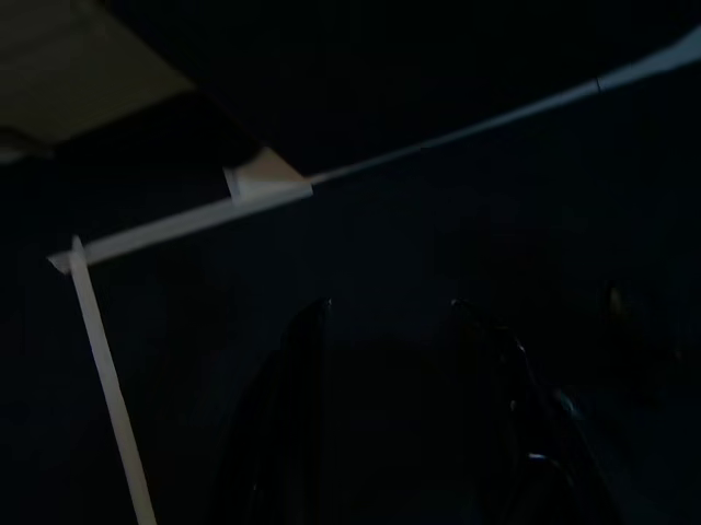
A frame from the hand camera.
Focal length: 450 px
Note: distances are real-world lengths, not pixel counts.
Estimate the distance that separates pixel (x=90, y=310) and pixel (x=115, y=443). -> 21.7 centimeters
Could you estimate how far pixel (x=115, y=443) is from the camera? -> 70.5 centimeters
What's the camera depth reading for pixel (x=90, y=333)? -> 70.6 centimeters
Is the gap between the camera and pixel (x=359, y=288) smaller than 200 centimeters? Yes or no? -> Yes
Based on this photo, what's the distance between pixel (x=160, y=456) and pixel (x=359, y=288)? -> 41.5 centimeters
In the actual world, pixel (x=90, y=333) is how far from pixel (x=261, y=237)? -> 31.8 centimeters
